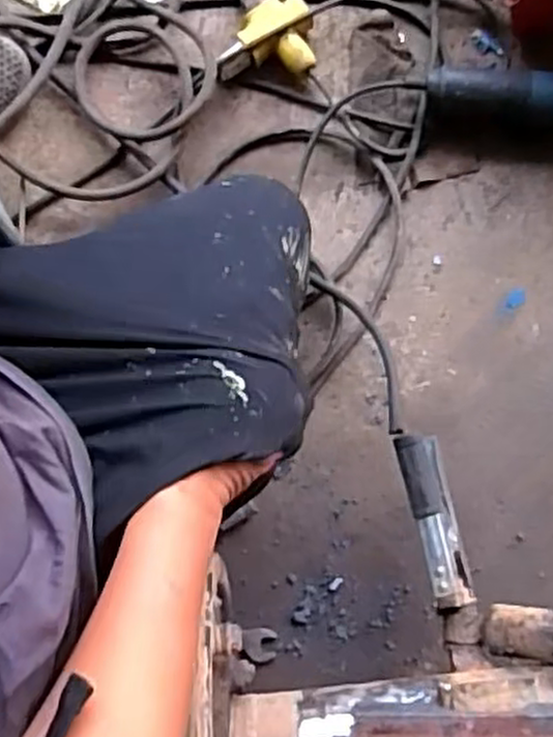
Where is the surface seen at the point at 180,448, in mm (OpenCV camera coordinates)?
(-59, 49, 501)

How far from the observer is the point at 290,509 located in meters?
0.820

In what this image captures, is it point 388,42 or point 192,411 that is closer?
point 192,411

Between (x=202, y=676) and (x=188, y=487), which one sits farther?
(x=202, y=676)

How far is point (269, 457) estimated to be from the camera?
54.7 cm

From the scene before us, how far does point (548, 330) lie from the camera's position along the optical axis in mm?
815

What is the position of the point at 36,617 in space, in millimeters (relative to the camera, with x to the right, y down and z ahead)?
(-121, 126, 421)

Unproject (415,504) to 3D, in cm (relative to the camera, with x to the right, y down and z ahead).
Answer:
(12.8, 12.2, 70.8)

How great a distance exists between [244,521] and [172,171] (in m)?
0.377

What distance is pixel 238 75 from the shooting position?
2.771ft

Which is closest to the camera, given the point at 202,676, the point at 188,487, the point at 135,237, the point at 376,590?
the point at 188,487

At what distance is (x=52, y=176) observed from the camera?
2.735ft

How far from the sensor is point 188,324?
0.563 m

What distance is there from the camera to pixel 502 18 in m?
0.831

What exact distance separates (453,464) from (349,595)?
17.1 centimetres

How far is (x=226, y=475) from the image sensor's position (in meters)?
0.514

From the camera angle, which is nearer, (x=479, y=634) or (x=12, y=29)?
(x=479, y=634)

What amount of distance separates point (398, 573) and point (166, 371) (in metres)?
0.405

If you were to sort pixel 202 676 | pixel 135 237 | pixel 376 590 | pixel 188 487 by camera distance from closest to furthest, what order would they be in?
pixel 188 487
pixel 202 676
pixel 135 237
pixel 376 590

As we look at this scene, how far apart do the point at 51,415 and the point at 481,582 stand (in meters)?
0.509

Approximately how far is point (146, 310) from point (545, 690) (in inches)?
17.08

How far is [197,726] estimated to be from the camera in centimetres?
52.6

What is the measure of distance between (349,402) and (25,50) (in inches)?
20.43
